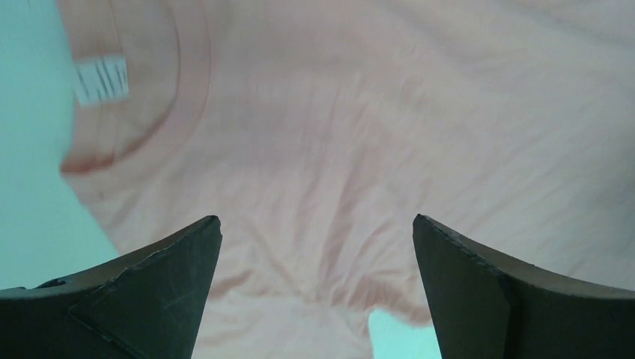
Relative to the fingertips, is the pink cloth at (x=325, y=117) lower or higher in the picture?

Higher

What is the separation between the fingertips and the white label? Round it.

About 19 cm

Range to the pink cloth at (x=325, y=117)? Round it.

About 26 cm

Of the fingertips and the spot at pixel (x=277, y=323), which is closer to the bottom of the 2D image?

The spot at pixel (x=277, y=323)

